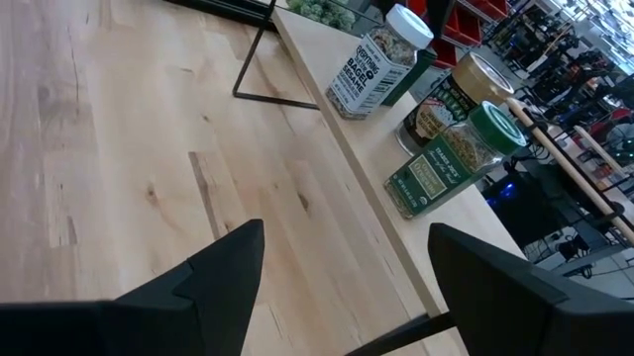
- Suppose a robot must pull the round green lid seen at x=496, y=128, not push it, so it lines up with the image centre. Which side of the round green lid seen at x=496, y=128 should the gripper hold, left or right?
- left
- If I poke the round green lid seen at x=496, y=128 on its right side, will it slide toward the centre of the photo?
- yes
